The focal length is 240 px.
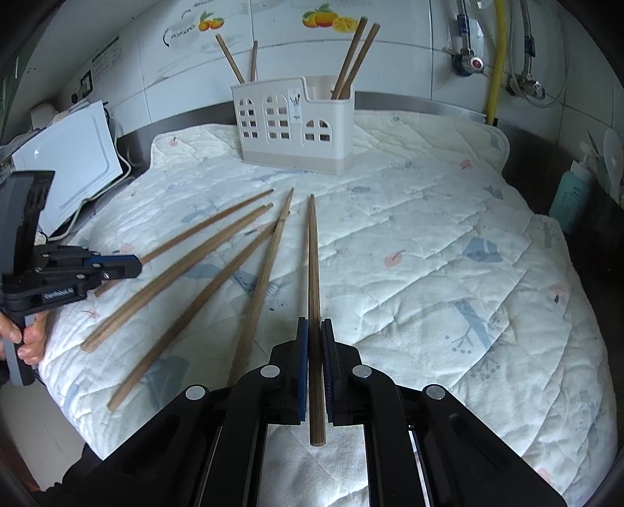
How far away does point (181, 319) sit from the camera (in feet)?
0.502

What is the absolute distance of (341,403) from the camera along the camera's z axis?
0.062 meters

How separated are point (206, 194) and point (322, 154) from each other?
0.169 metres

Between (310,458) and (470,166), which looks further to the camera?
(470,166)

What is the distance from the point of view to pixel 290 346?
9.0cm

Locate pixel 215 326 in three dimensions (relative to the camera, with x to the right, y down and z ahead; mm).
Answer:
(-65, 42, 152)

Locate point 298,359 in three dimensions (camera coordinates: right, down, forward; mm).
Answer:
(-5, 34, 81)

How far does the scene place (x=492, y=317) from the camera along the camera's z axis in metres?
0.136

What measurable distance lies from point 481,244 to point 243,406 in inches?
9.39

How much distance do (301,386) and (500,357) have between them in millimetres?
137

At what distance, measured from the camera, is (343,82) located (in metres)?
0.225

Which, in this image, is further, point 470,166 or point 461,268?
point 470,166

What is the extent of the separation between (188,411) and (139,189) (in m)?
0.478

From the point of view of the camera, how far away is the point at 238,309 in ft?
0.532

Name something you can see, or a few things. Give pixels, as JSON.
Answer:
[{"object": "dark counter", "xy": [546, 163]}]

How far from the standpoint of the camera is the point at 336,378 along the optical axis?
0.234 feet

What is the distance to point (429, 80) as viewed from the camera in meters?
0.294

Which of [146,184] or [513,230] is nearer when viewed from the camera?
[513,230]
